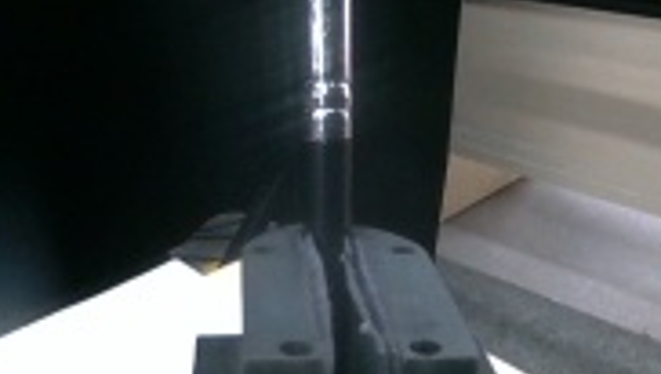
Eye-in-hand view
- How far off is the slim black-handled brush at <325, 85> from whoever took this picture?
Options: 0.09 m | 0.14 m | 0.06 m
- 0.09 m
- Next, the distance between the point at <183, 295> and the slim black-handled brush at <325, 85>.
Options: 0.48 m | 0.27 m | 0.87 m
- 0.48 m
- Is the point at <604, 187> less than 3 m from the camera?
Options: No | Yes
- Yes
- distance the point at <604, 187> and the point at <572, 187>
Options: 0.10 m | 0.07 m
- 0.07 m
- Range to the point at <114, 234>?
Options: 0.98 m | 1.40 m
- 1.40 m
